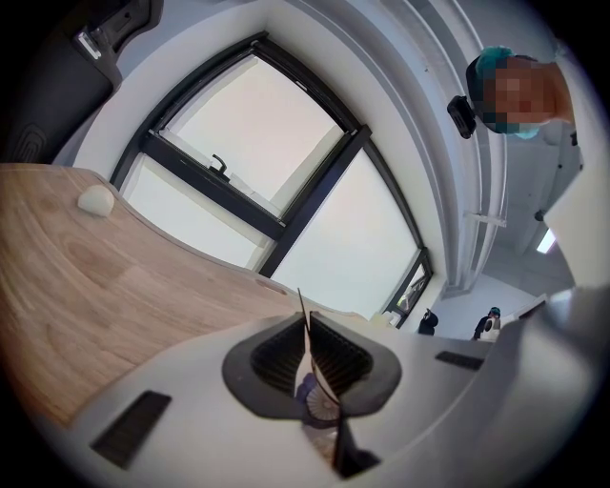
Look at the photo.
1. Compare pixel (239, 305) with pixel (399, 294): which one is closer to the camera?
Pixel (239, 305).
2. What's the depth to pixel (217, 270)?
12 inches.
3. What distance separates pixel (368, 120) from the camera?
27 inches.
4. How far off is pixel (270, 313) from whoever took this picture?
12 inches.
